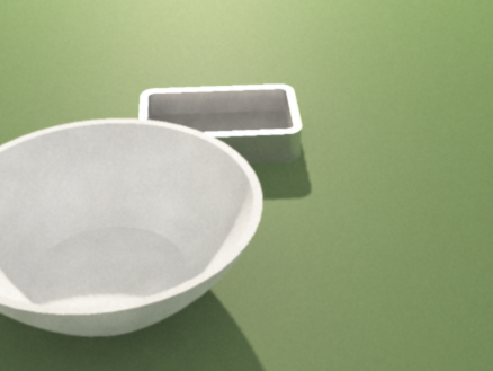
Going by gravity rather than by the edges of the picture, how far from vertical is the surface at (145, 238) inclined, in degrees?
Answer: 90
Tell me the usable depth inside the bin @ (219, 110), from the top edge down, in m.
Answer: 0.011
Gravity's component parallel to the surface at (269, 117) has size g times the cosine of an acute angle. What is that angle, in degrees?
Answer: 90
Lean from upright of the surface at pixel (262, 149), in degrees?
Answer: 0
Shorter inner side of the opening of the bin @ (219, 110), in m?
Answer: 0.035
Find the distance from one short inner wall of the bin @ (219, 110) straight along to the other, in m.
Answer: 0.061
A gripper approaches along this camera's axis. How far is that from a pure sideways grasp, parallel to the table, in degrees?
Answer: 35
